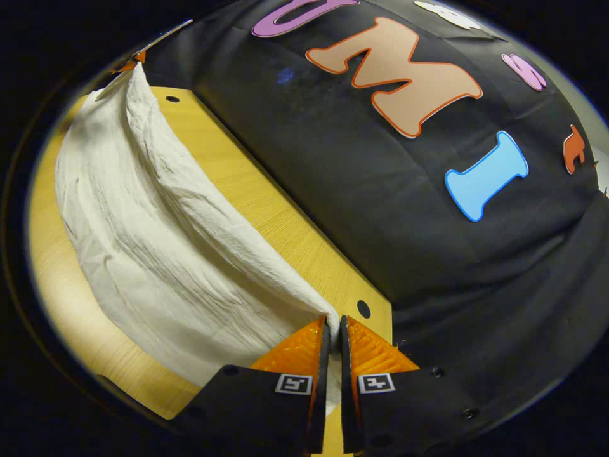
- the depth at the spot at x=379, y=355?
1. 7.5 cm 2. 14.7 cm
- 1. 7.5 cm
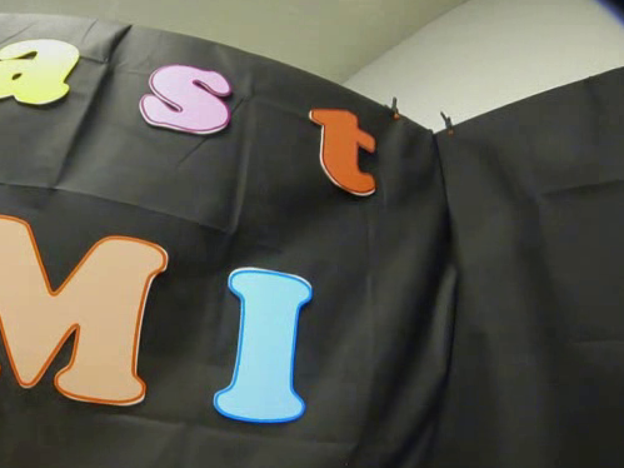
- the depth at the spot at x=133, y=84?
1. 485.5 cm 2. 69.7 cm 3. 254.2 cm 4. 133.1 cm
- 2. 69.7 cm
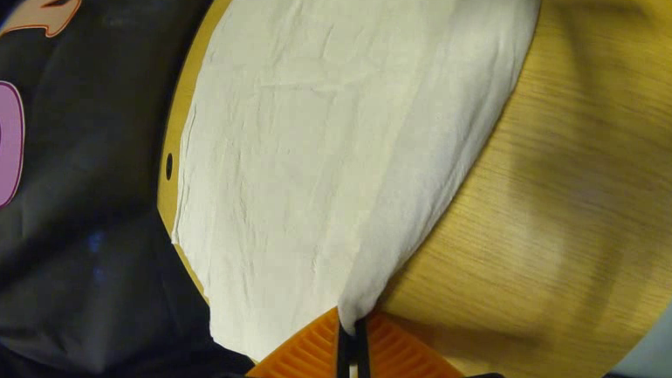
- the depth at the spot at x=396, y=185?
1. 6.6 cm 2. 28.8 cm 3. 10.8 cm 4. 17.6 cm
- 3. 10.8 cm
